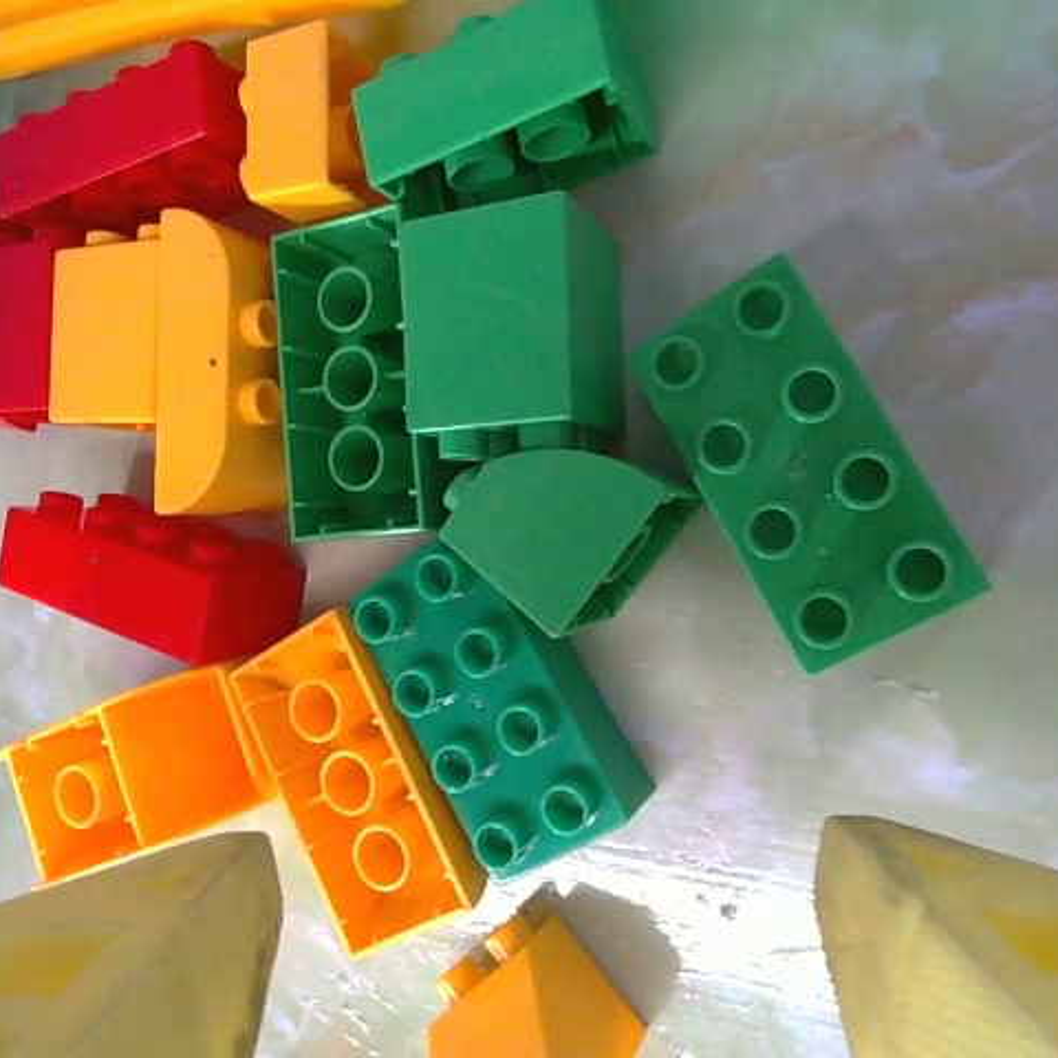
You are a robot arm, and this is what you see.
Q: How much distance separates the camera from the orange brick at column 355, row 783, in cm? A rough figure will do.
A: 17 cm
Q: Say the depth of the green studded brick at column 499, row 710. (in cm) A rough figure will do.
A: 16 cm
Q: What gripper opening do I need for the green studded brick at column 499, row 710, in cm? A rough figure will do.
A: 4 cm
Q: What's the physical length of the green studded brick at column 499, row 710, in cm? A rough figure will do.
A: 6 cm
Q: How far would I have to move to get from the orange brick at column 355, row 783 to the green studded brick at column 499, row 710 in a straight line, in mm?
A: 37 mm
